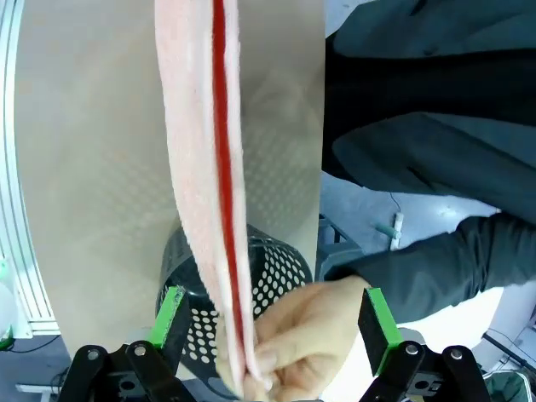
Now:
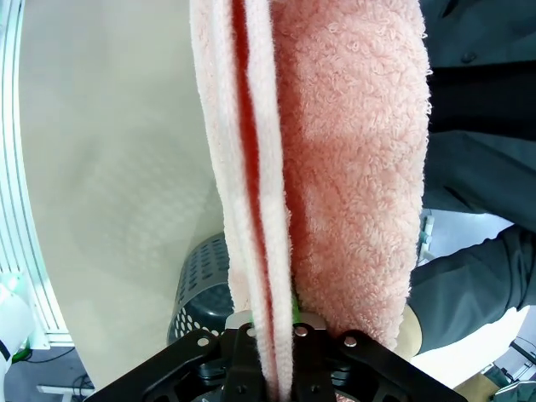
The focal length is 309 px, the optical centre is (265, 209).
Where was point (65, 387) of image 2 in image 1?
[43, 385]
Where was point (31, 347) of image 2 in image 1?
[13, 336]
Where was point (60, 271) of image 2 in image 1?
[48, 253]
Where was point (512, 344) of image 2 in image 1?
[485, 336]
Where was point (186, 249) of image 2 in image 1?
[169, 231]
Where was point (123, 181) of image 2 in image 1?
[112, 165]
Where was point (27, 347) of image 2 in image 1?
[10, 336]
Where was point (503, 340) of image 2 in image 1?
[474, 330]
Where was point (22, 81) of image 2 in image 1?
[20, 68]
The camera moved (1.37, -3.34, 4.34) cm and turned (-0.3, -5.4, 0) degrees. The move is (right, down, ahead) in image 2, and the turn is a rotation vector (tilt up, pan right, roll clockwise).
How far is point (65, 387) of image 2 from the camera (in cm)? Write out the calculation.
In image 1: (43, 385)
Lens distortion: too large to triangulate
Estimated depth ~ 154.3 cm
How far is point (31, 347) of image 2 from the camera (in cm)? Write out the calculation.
In image 1: (13, 336)
Lens distortion: too large to triangulate
Estimated depth ~ 60.6 cm
